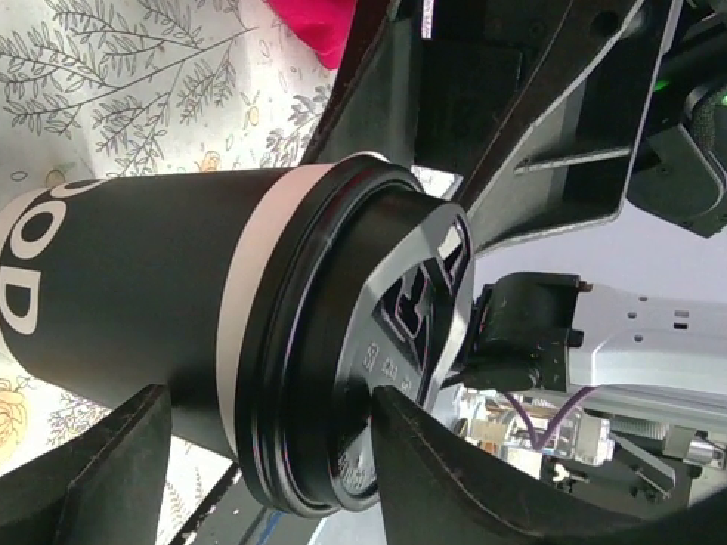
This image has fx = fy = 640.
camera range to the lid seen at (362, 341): 14 cm
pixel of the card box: not in this picture
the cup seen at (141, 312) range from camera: 14 cm
